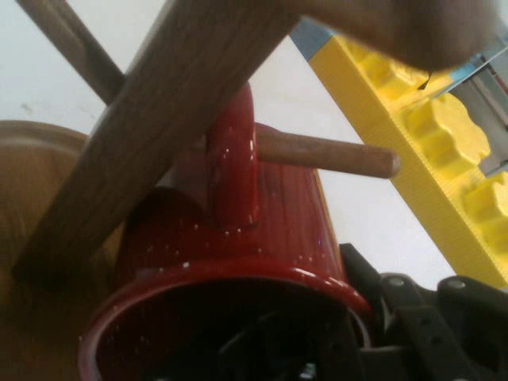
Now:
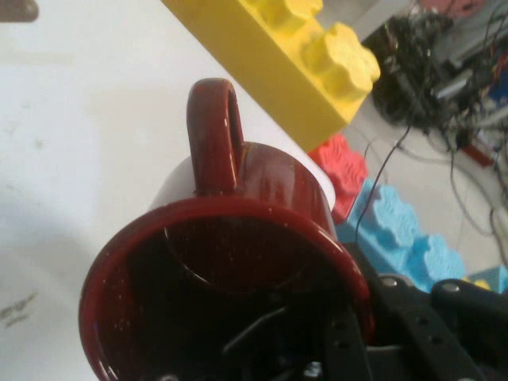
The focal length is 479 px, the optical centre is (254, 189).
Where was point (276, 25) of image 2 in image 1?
[439, 164]
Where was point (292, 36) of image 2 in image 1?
[454, 178]
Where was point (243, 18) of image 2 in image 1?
[405, 152]
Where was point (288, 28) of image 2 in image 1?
[451, 170]
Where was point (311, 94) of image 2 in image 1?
[468, 242]
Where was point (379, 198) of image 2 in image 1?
out of view
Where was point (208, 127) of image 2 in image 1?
moved
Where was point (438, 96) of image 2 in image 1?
out of view
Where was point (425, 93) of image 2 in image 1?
out of view
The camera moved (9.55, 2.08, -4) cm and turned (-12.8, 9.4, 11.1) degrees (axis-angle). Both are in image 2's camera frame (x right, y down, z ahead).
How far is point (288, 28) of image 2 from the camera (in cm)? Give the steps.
Match in image 1: (451, 170)
Lens distortion: small
Without the rotation = (451, 170) rotated by (12.8, -9.4, -11.1) degrees = (353, 34)
Disparity in x = 353 - 288 = 65 px
Pixels from centre = 353 - 254 = 99 px
Depth = (focal length × move right - pixels from centre × move ahead) / disparity = (479 × 9.55 - 99 × (-4)) / 65 = (4574.45 - (-396)) / 65 = 4970.45 / 65 = 76.5 cm
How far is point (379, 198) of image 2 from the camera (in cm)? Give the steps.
Match in image 1: out of view, so can't triangulate
Depth by eye ≈ 91.3 cm
